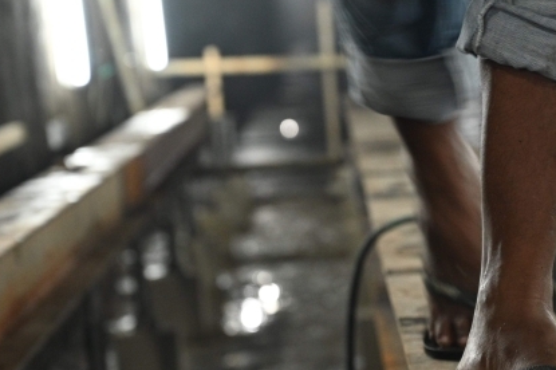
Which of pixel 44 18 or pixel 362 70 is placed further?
pixel 44 18

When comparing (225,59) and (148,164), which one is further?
(225,59)

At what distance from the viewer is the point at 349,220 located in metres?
9.05

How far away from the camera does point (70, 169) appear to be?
5068 millimetres

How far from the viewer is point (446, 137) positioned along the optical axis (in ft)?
7.09

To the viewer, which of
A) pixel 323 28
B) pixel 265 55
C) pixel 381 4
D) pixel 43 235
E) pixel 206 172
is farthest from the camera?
pixel 265 55

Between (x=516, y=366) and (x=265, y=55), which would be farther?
(x=265, y=55)

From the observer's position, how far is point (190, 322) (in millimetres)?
7442

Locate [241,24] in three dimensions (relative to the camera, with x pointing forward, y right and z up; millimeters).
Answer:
(16549, -442, 1975)

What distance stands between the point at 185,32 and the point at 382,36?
45.1 feet

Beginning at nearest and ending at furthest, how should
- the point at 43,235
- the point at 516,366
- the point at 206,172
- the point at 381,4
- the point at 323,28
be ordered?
1. the point at 516,366
2. the point at 381,4
3. the point at 43,235
4. the point at 206,172
5. the point at 323,28

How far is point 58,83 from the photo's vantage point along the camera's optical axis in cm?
794

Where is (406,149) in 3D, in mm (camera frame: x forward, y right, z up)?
(2210, 215, 59)

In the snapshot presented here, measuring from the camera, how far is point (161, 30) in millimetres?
14635

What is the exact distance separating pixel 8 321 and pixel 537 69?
190 centimetres

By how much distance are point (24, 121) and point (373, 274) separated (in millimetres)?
2510

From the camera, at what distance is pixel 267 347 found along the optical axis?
7.07 m

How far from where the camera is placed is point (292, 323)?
751cm

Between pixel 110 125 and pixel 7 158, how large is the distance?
10.7 ft

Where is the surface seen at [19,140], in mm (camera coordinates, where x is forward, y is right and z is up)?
(6431, -1231, 212)

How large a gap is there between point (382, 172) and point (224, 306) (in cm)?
355

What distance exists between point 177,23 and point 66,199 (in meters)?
11.6

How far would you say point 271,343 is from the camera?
23.4ft
